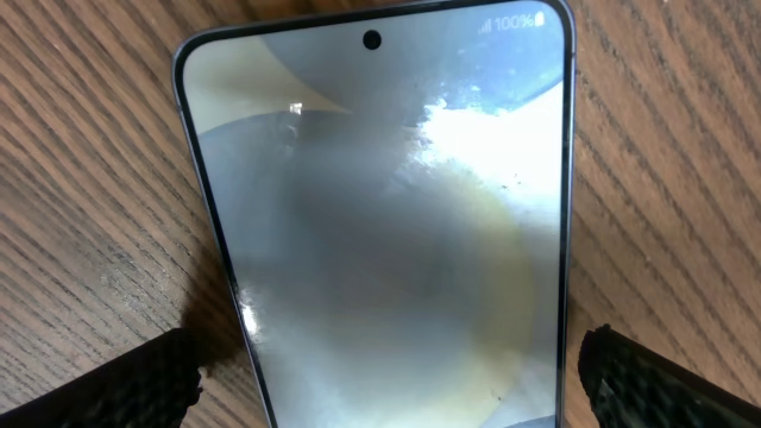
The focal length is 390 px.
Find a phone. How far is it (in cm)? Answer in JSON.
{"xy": [378, 119], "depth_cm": 8.1}
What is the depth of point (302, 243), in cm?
8.8
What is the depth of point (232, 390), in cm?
10.1
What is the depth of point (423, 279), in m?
0.09
